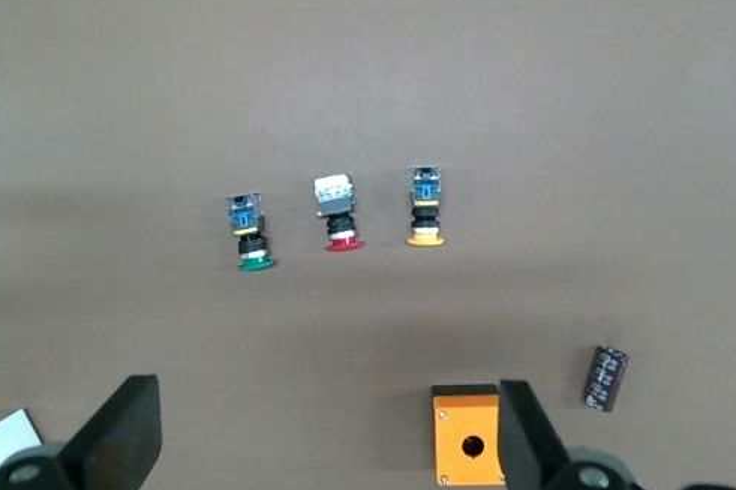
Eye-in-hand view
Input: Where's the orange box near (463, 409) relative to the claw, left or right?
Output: right
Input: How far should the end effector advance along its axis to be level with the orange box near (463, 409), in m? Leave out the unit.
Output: 0.381
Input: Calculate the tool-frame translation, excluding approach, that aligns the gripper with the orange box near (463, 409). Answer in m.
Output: 0.104 to the right / 0.208 down
